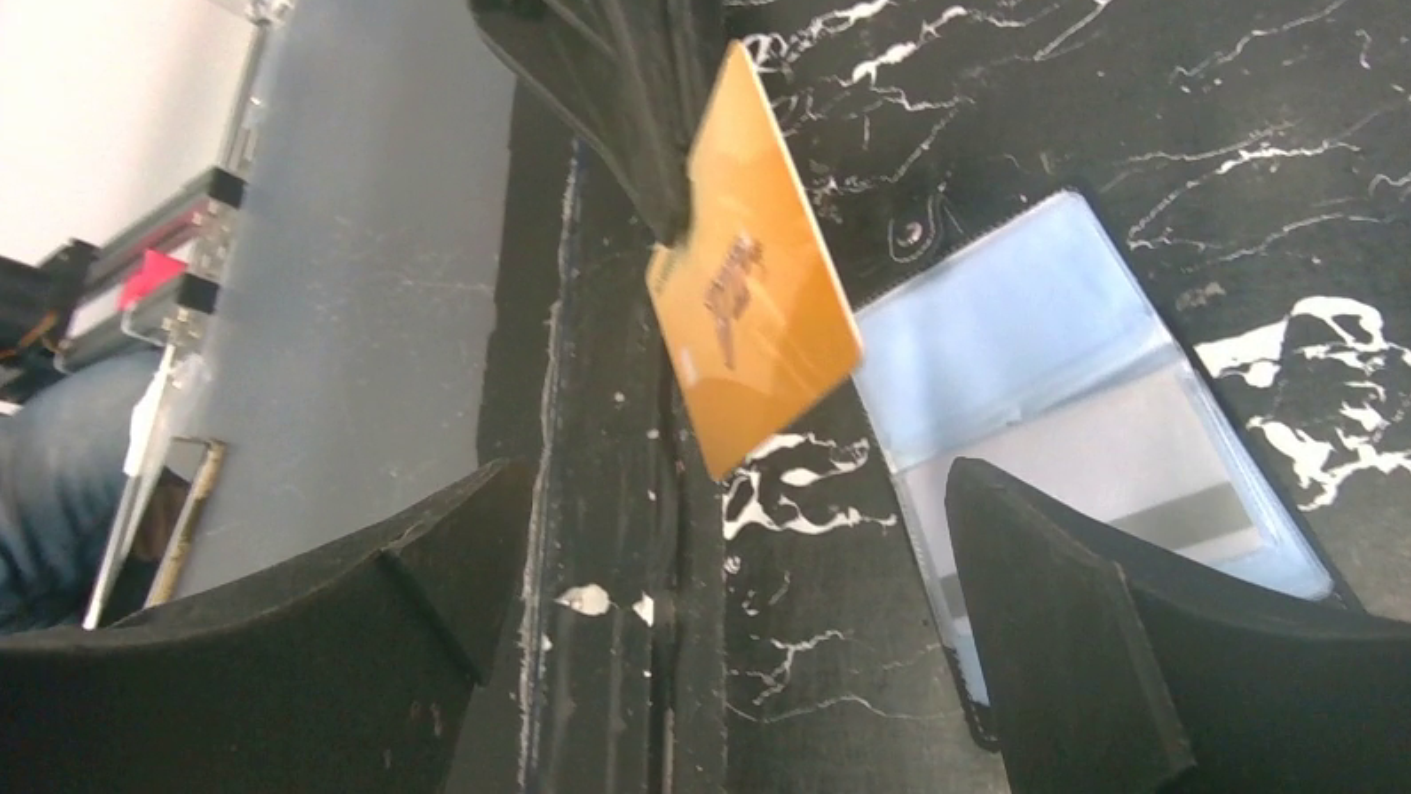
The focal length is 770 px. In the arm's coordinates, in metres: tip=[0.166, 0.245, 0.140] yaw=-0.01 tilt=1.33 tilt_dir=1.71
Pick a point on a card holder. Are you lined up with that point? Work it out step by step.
Card holder: at (1024, 372)
Going straight down, the gripper lands at: (948, 566)
Error right in the image ≈ 0.035 m
Error up in the image ≈ 0.055 m
Image right, in the arm's axes = (cos(yaw), sin(yaw)) = (cos(-0.01), sin(-0.01)) = (1.000, -0.010)
Image up, in the arm's axes = (-sin(yaw), cos(yaw)) = (0.010, 1.000)
Move = error right × image right + error up × image up = 0.035 × (1.000, -0.010) + 0.055 × (0.010, 1.000) = (0.036, 0.055) m
Target = tip + move = (0.166, 0.245) + (0.036, 0.055) = (0.202, 0.300) m
Distance to move = √(0.036² + 0.055²) = 0.066 m
Lined up (within 0.02 m)? 0.066 ≥ 0.02, so no
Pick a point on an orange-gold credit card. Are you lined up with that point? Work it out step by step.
Orange-gold credit card: at (748, 295)
Going straight down, the gripper lands at: (948, 566)
Error right in the image ≈ 0.017 m, ignoring height (the point only appears left of the landing spot because of the viewpoint)
Error up in the image ≈ 0.024 m
Image right, in the arm's axes = (cos(yaw), sin(yaw)) = (cos(-0.01), sin(-0.01)) = (1.000, -0.010)
Image up, in the arm's axes = (-sin(yaw), cos(yaw)) = (0.010, 1.000)
Move = error right × image right + error up × image up = 0.017 × (1.000, -0.010) + 0.024 × (0.010, 1.000) = (0.017, 0.024) m
Target = tip + move = (0.166, 0.245) + (0.017, 0.024) = (0.183, 0.269) m
Distance to move = √(0.017² + 0.024²) = 0.029 m
Lined up (within 0.02 m)? 0.029 ≥ 0.02, so no
